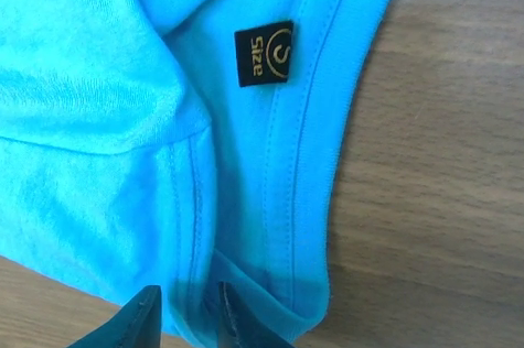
Which vertical rule-of-thirds line is the cloth near column 60, row 116 farther from: left or right?
a: left b: right
Answer: b: right
With pixel columns counted from the left edge, is the cloth near column 60, row 116's column minus the centre column negative or positive?
a: negative b: positive
Answer: a: negative
